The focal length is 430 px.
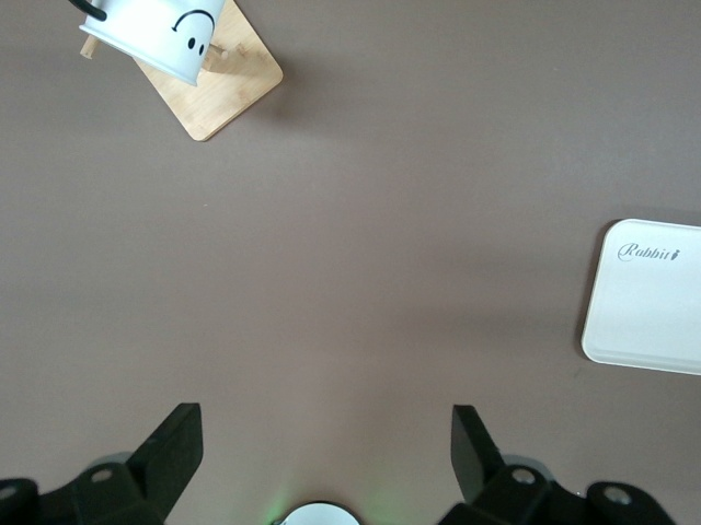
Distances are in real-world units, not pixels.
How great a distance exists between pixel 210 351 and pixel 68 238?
0.279 meters

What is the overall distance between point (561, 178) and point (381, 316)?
0.330 metres

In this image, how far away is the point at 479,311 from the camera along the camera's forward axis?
2.114 ft

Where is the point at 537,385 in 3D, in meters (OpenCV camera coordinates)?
(0.287, 0.186, 0.661)

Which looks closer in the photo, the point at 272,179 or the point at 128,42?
the point at 128,42

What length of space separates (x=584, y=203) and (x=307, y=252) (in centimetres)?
41.1

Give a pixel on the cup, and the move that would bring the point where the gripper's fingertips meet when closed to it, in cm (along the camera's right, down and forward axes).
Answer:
(165,38), offset (-13.8, -24.3, 16.8)

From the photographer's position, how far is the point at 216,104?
60.0 centimetres

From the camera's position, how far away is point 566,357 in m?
0.651

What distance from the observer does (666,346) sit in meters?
0.640

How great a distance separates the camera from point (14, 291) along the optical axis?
0.667 metres

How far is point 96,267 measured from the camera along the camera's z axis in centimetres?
65.5

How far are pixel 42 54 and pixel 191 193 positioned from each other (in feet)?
0.930

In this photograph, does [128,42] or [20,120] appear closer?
[128,42]

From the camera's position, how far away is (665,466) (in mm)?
677

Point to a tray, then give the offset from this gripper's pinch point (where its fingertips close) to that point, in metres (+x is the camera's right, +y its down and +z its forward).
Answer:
(646, 302), offset (0.448, -0.009, 0.465)

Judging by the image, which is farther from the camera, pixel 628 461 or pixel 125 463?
pixel 628 461

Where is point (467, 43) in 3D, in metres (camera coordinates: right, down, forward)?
(0.156, -0.309, 0.580)

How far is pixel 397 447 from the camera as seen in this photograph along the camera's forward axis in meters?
0.689
